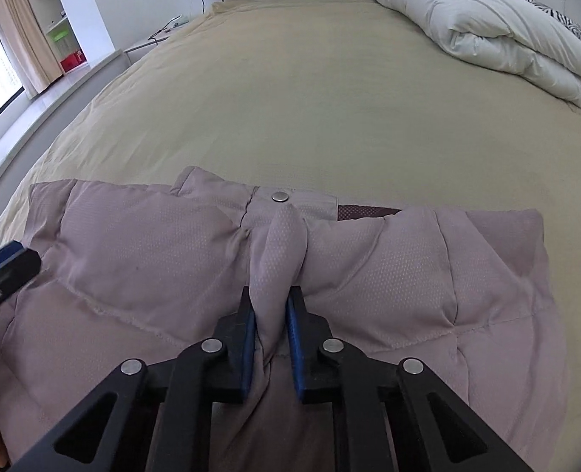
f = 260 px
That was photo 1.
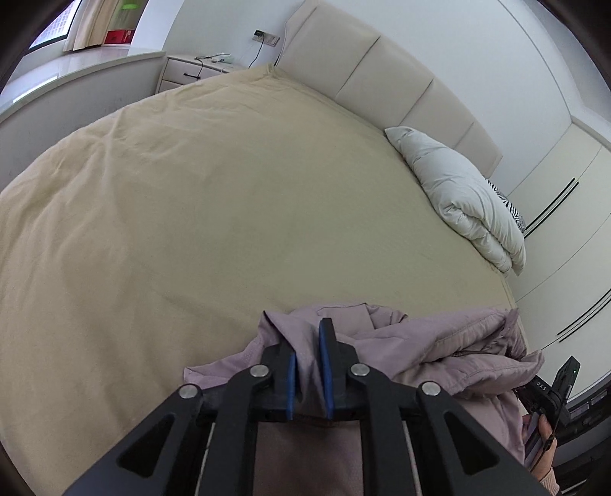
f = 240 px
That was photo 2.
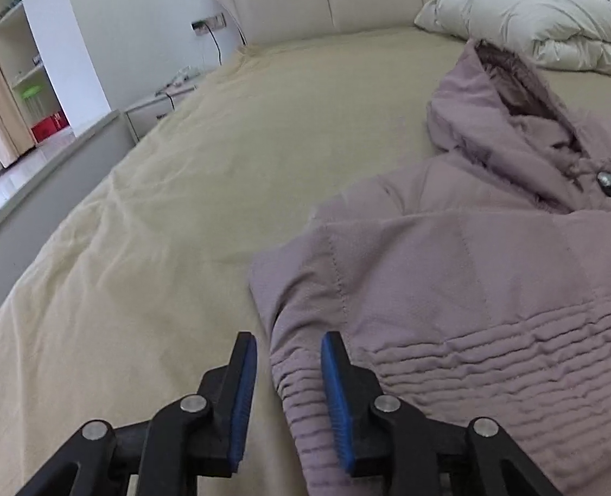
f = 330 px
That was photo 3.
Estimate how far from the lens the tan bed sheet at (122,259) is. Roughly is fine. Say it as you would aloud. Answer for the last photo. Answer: Twenty-five centimetres.
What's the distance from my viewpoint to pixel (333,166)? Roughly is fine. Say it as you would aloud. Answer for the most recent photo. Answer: Thirty-one centimetres.
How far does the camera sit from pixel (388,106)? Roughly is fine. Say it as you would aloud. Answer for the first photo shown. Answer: Thirty centimetres.
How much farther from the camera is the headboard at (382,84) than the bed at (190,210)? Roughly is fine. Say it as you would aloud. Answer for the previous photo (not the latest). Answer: Seventy-nine centimetres.
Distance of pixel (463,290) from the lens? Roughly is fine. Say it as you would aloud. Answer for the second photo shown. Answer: Forty-eight centimetres.
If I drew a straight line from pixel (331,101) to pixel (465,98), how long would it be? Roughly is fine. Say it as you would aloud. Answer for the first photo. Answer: Twenty-four centimetres.
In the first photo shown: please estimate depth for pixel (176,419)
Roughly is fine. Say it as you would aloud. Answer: Five centimetres.
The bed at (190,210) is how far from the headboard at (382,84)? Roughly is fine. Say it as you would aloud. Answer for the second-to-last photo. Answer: One hundred thirty-seven centimetres.
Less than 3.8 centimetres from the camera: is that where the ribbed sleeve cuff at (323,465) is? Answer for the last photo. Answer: No.
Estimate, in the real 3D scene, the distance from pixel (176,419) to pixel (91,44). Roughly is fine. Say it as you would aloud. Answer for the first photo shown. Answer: One hundred ninety-two centimetres.
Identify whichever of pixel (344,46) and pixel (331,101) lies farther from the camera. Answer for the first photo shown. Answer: Pixel (344,46).
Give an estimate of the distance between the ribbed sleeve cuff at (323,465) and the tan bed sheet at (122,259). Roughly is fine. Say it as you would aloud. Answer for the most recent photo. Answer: Twenty-four centimetres.
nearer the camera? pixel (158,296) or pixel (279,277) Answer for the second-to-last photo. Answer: Pixel (158,296).
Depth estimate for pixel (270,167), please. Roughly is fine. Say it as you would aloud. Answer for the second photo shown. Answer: Thirty-two centimetres.
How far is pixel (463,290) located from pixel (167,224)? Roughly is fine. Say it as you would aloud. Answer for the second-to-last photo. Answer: Sixty centimetres.
